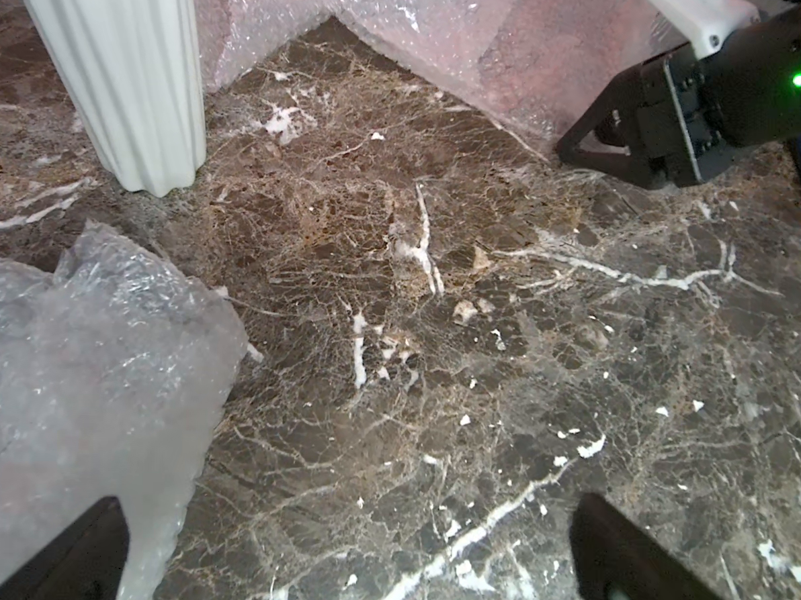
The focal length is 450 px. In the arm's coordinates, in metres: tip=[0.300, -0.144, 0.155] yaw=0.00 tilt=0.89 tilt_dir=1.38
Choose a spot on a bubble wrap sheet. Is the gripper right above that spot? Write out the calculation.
Bubble wrap sheet: pixel (51, 401)
Where the gripper would land: (283, 490)
Gap right in the picture ≈ -0.083 m
Gap up in the picture ≈ 0.028 m
Picture right, in the arm's axes = (cos(yaw), sin(yaw)) = (cos(0.00), sin(0.00)) = (1.000, 0.000)
Picture up, in the arm's axes = (-sin(yaw), cos(yaw)) = (0.000, 1.000)
Move = gap right × picture right + gap up × picture up = -0.083 × (1.000, 0.000) + 0.028 × (0.000, 1.000) = (-0.083, 0.028) m
Target = tip + move = (0.300, -0.144) + (-0.083, 0.028) = (0.217, -0.116) m
Distance to move = √((-0.083)² + 0.028²) = 0.088 m
Lined up (within 0.02 m)? 0.088 ≥ 0.02, so no
